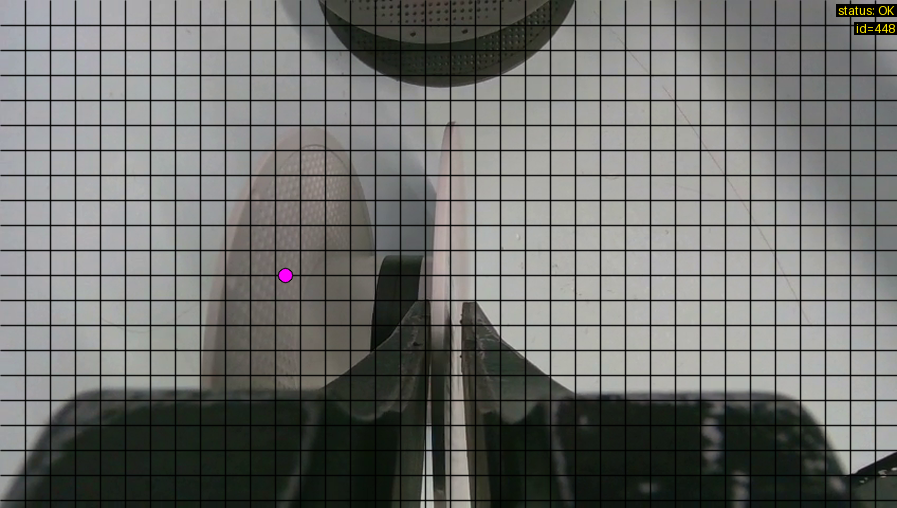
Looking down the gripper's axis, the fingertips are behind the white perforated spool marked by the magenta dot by 26 millimeters.
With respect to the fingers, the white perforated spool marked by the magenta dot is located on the left.
